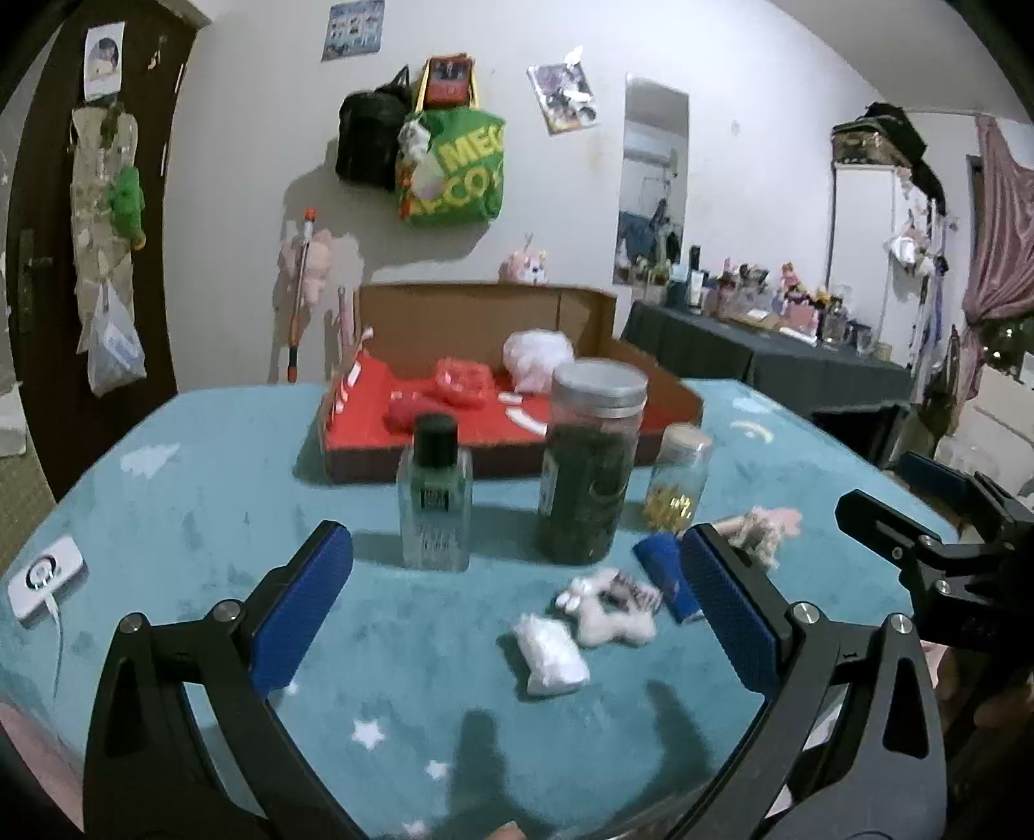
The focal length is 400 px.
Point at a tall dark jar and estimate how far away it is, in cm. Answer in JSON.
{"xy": [592, 462], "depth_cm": 22.3}
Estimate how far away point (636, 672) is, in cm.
17.4
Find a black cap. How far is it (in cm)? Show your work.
Location: (435, 439)
Edges: (436, 413), (436, 468)
Size in pixels = 468 − 413 = 55 px
Actual size ≈ 3.0 cm
Depth = focal length × actual size / size in pixels = 400 × 3.0 / 55 = 21.8 cm
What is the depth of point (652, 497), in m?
0.291
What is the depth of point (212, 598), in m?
0.179
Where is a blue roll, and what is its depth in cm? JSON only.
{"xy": [665, 574], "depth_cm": 23.2}
